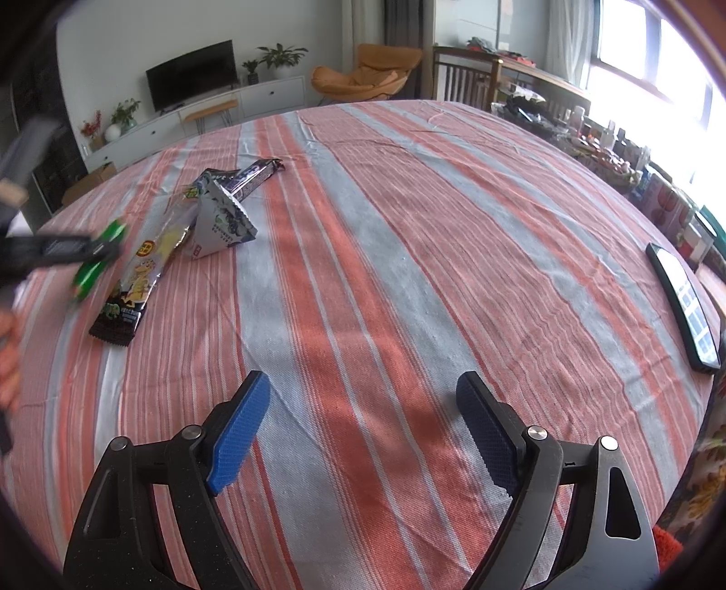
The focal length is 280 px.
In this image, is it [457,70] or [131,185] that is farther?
[457,70]

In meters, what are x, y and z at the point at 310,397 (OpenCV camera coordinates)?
(-0.023, 0.045, 0.125)

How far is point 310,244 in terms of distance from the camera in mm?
193

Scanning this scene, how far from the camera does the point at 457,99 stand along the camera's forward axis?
175.1 centimetres

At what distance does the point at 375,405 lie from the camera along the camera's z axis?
0.401 ft

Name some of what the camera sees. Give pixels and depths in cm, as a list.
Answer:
- long dinosaur wrapper (136, 277): 16.1 cm
- striped bench (408, 272): 17.5 cm
- white triangular pack (224, 222): 17.3 cm
- dark bar (254, 174): 23.6 cm

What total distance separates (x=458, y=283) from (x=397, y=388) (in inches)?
3.10

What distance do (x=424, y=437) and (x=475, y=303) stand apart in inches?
3.34

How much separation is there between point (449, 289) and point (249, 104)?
290.6cm

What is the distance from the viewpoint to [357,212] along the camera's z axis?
217 millimetres

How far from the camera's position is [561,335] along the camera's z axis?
141 mm

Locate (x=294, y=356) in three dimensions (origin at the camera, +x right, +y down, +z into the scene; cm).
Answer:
(-3.3, 2.8, 13.8)

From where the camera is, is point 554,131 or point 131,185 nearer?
point 131,185

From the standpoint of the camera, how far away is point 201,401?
0.121 meters

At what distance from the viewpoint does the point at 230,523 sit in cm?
8.4

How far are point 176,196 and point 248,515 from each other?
0.324 m

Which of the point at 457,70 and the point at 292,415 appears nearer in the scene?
the point at 292,415

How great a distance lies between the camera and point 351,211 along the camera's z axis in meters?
0.218
